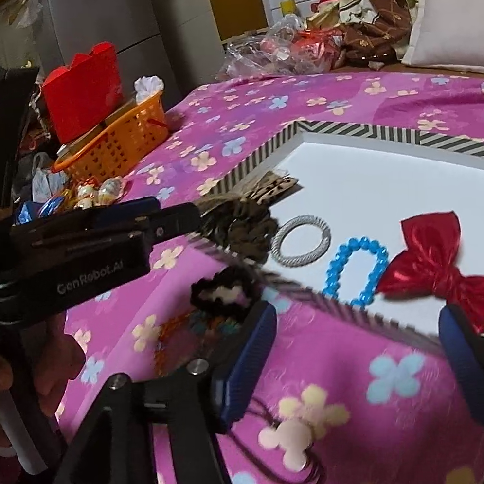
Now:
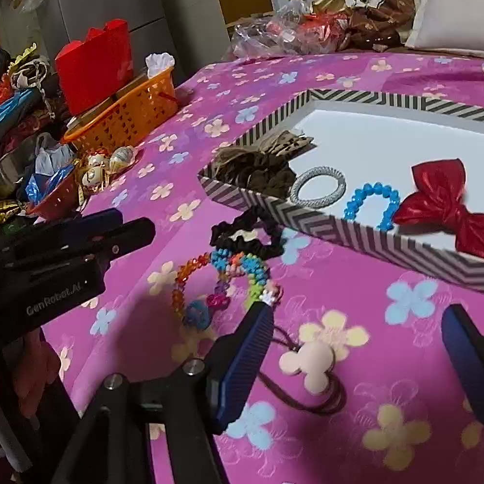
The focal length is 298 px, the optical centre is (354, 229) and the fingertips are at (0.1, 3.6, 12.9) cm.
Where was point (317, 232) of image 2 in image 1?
[297, 298]
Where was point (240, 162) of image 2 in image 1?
[218, 212]
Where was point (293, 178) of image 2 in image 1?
[275, 228]
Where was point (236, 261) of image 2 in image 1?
[215, 326]
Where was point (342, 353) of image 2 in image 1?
[321, 432]
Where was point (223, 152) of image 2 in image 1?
[201, 200]
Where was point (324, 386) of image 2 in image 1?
[303, 464]
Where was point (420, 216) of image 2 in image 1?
[407, 285]
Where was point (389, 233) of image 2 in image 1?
[370, 312]
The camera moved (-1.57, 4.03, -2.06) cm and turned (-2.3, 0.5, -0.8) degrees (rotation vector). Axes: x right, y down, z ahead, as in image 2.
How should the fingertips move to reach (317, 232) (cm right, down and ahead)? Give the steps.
In image 1: (297, 298)
Lens distortion: small
With the camera's turn undone = (297, 298) rotated by (2.3, -0.5, 0.8) degrees = (294, 285)
Disparity in y = 285 - 232 = 53 px
Pixels from centre = 285 - 229 = 56 px
Depth = (focal length * move down - pixels from centre * move ahead) / disparity = (298 * 4.03 - 56 * (-2.06)) / 53 = (1200.94 - (-115.36)) / 53 = 1316.3 / 53 = 24.8 cm
Right of the camera = (x - centre x) * depth / focal length = (317 - 354) * 24.8 / 298 = -3.1 cm
Down from the camera = (y - centre y) * depth / focal length = (232 - 229) * 24.8 / 298 = 0.2 cm
Offset = (right, down, depth) - fingertips = (-3.1, 0.2, 24.8) - (0.1, 3.6, 12.9) = (-3.2, -3.4, 11.9) cm
If I closed now, would that point be between the fingertips? no
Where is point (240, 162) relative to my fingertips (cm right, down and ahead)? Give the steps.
In image 1: (218, 212)
Lens distortion: too large to triangulate
Depth: about 29.0 cm
Right of the camera: about -12.0 cm
Down from the camera: about -7.0 cm
Offset = (right, down, depth) - fingertips = (-12.0, -7.0, 29.0) - (0.1, 3.6, 12.9) = (-12.1, -10.6, 16.1) cm
If I closed now, would that point be between the fingertips? no
